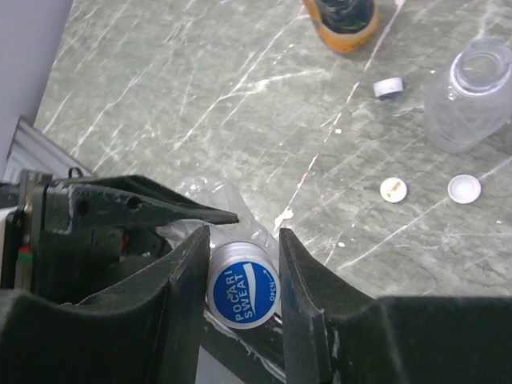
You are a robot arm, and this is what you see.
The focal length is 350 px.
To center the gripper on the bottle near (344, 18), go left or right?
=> Looks like right.
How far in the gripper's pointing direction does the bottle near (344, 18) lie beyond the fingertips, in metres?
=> 0.250 metres from the fingertips.
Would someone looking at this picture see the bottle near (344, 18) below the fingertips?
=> No.
